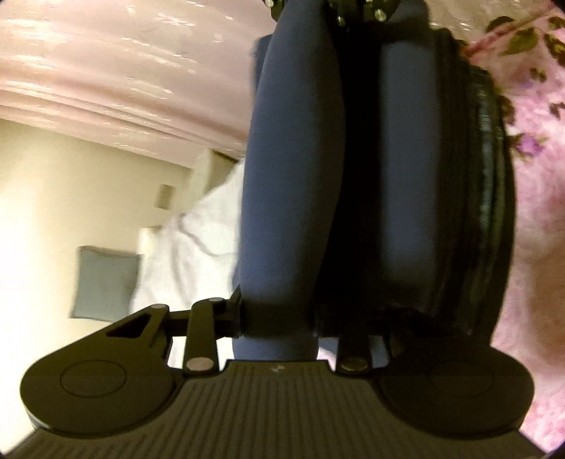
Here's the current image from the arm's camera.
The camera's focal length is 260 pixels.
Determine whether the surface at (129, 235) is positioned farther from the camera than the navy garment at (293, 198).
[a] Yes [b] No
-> [a]
